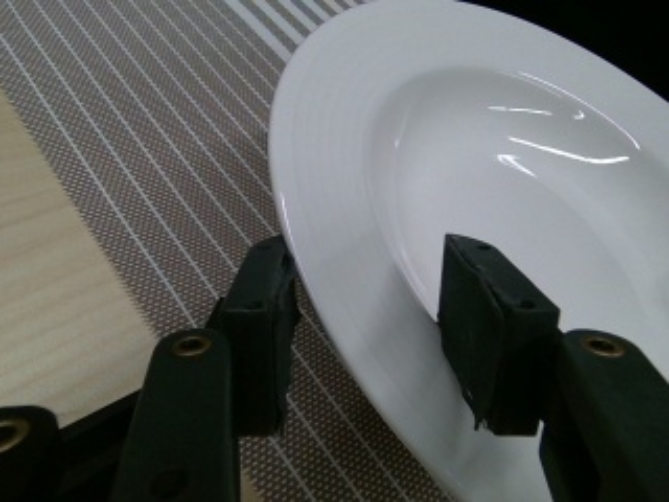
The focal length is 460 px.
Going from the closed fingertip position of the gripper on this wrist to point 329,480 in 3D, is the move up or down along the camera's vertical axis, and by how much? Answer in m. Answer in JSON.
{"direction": "down", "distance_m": 0.066}

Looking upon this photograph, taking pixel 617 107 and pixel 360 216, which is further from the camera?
pixel 617 107

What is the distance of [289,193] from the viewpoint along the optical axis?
0.318 feet

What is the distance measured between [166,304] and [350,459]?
0.083 meters

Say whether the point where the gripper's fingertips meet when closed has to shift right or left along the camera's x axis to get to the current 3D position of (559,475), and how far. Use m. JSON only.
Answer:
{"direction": "right", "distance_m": 0.025}

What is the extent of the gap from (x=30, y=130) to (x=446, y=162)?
171mm

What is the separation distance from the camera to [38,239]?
16.0 centimetres

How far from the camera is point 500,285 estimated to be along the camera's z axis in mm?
78

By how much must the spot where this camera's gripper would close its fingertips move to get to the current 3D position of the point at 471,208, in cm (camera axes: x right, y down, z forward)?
(4.2, -2.4, 5.7)

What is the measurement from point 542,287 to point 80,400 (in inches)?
6.27

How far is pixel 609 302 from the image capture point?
173 millimetres

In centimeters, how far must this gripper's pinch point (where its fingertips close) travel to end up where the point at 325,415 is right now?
6.7

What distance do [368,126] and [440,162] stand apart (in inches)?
2.04

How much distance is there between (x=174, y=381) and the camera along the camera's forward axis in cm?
6.2

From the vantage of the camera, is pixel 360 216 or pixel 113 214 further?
pixel 113 214

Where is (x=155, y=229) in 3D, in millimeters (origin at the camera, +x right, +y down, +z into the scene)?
(-71, -9, 179)

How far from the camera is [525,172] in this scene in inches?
7.39

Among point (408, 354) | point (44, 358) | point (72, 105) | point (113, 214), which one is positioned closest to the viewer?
point (408, 354)

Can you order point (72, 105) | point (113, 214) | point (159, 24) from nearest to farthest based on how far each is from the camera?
point (113, 214), point (72, 105), point (159, 24)

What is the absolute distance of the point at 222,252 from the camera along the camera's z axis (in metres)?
0.183

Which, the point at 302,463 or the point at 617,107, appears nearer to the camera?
the point at 302,463

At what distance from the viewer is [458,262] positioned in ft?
0.289

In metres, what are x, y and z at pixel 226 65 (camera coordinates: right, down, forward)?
(-0.062, -0.107, 0.261)

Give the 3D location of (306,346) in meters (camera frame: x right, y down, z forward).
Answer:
(-0.011, 0.036, 0.170)

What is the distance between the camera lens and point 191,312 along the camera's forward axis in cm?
16.3

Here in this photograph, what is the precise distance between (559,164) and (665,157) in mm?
45
